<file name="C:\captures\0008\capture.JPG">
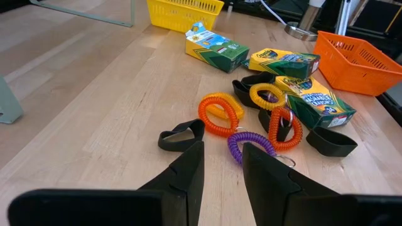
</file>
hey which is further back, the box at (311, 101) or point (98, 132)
The box at (311, 101).
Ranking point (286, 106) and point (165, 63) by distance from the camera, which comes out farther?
Point (165, 63).
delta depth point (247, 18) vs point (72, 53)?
34.6 cm.
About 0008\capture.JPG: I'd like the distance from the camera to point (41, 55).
35.5 cm.
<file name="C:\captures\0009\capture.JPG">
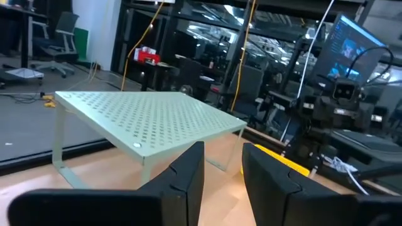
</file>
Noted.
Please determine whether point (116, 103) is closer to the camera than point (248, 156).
No.
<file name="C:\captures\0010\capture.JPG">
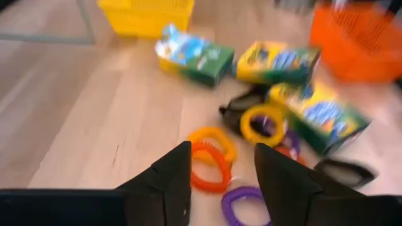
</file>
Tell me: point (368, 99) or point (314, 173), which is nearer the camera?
Point (314, 173).
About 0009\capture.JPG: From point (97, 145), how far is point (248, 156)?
40.9 cm.
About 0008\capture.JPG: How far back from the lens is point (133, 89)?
32.5 cm.
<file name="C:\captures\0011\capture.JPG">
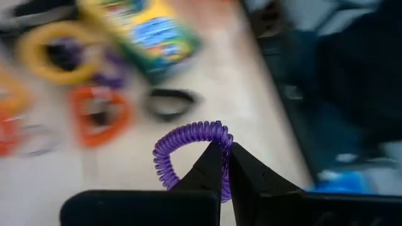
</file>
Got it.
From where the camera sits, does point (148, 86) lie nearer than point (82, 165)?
No.
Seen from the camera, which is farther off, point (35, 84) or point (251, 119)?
Point (251, 119).
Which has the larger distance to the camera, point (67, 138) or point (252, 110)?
Point (252, 110).
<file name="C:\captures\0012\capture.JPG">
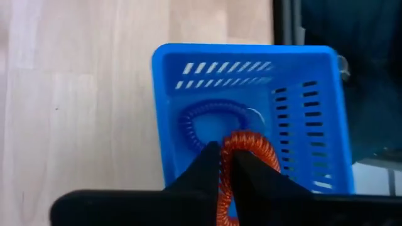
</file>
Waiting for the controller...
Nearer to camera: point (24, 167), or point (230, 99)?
Point (24, 167).
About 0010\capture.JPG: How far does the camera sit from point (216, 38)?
51.2 cm.
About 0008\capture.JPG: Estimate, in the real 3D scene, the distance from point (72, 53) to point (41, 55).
4.8 cm.
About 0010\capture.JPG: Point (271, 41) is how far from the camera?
52.1 cm.
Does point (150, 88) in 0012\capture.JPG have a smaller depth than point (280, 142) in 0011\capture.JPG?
Yes.
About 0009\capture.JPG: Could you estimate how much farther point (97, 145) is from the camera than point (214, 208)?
7.7 cm.
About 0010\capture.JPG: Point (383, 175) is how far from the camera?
28.0 cm.
